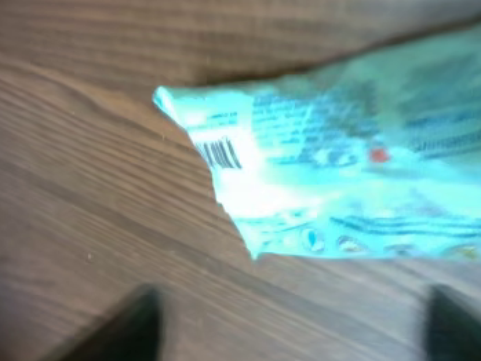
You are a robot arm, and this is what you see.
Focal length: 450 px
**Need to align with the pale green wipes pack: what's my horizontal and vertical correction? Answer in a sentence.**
To line the gripper up with the pale green wipes pack, it should move 0.027 m to the right and 0.016 m up.

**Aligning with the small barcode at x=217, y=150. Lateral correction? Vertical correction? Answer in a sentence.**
To face the small barcode at x=217, y=150 head-on, the hand should translate 0.025 m to the left and 0.006 m up.

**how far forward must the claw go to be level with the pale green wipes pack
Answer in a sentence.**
The approach depth from the fingertips to the pale green wipes pack is about 0.041 m.

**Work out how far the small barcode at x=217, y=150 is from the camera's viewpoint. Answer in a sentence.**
Seen from the camera, the small barcode at x=217, y=150 lies at a depth of 0.152 m.

